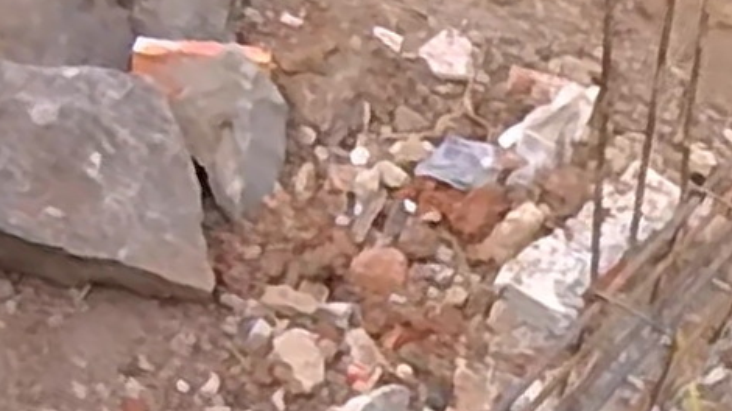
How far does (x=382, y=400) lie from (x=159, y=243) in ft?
0.898

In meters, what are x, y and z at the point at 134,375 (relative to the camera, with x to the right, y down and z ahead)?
(-0.218, 0.161, 1.086)

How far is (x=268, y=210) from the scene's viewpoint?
122.9 cm

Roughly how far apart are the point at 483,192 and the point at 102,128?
433mm

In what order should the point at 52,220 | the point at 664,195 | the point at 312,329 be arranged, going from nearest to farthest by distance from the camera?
the point at 52,220 → the point at 312,329 → the point at 664,195

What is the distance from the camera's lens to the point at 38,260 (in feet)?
3.506

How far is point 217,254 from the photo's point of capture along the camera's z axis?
118.3 cm

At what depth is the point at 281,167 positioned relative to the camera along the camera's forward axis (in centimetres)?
125.8

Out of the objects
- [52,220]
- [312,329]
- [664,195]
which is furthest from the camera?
[664,195]

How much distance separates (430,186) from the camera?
1299 millimetres

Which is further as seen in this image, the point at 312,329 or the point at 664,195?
the point at 664,195

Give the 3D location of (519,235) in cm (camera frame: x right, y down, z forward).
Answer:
(16.7, 3.3, 127.8)

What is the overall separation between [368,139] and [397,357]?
11.13 inches

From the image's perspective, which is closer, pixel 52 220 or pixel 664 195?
pixel 52 220

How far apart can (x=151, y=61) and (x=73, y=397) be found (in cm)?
40.6

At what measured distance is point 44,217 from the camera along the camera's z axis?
103.7 cm

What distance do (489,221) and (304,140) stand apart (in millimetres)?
223

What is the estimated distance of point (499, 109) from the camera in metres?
1.389

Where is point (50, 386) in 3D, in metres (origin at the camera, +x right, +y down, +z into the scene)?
(-0.291, 0.167, 1.058)

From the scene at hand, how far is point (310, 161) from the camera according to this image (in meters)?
1.283

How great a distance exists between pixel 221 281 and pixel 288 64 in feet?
0.961

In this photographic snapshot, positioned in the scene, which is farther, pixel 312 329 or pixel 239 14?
pixel 239 14

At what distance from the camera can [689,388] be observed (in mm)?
1204
